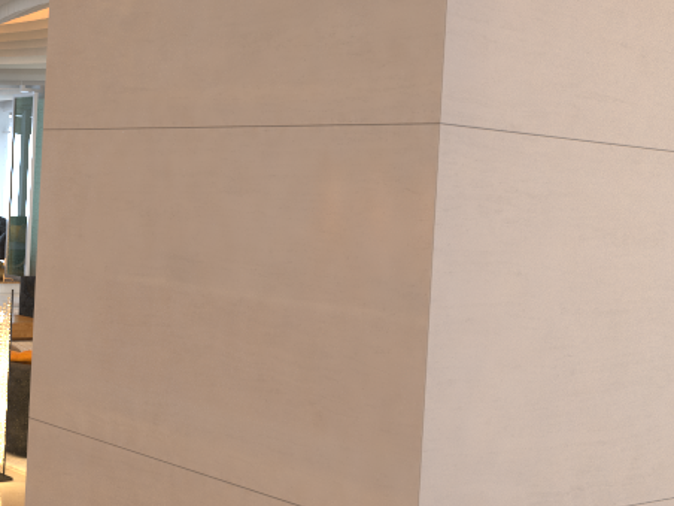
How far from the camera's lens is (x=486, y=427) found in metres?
2.05

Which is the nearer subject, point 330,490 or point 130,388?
point 330,490

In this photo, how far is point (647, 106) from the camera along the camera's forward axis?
7.39 feet

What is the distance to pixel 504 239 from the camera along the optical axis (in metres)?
2.05

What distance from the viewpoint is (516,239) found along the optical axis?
206 cm

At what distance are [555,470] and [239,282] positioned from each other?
0.64m

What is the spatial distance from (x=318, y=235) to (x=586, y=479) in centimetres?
61

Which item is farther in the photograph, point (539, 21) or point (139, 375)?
point (139, 375)

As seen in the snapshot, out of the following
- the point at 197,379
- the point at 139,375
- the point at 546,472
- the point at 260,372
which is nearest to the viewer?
the point at 546,472

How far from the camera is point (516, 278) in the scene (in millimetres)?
2070

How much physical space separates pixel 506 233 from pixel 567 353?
25 cm

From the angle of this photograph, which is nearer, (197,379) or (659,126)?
(659,126)

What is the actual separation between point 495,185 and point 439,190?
12cm

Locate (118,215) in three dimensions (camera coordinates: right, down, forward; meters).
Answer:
(-0.43, -0.07, 2.66)

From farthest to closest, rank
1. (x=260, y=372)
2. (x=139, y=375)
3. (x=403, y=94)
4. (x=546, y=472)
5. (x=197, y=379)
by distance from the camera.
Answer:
(x=139, y=375)
(x=197, y=379)
(x=260, y=372)
(x=546, y=472)
(x=403, y=94)

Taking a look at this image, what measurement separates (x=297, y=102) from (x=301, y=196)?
0.16 m

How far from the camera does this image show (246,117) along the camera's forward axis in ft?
7.63

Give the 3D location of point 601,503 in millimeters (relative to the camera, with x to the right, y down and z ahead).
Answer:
(452, 428, 2237)

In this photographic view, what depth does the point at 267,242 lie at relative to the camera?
2.27m

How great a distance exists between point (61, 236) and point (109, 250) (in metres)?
0.20

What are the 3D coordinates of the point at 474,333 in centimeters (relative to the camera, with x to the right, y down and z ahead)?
(21, 12, 202)

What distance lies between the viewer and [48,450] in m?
2.86

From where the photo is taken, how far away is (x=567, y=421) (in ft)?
7.11
